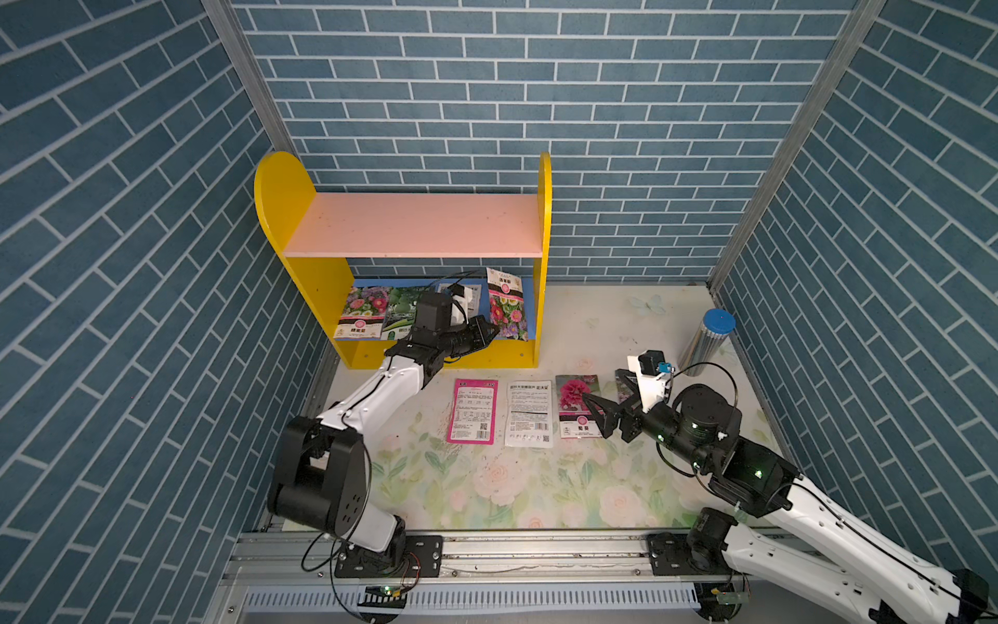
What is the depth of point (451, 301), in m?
0.69
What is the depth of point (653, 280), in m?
1.28
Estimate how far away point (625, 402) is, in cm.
59.1
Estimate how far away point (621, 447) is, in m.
0.90
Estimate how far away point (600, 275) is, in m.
1.26
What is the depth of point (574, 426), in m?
0.93
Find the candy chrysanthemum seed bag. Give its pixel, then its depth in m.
(363, 316), 0.961 m
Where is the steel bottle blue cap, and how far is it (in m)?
(699, 350), 0.947 m
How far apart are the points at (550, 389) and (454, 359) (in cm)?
32.4
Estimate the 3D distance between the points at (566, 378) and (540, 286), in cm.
32.2
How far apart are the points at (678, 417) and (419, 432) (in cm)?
61.5
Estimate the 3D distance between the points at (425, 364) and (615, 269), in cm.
80.4
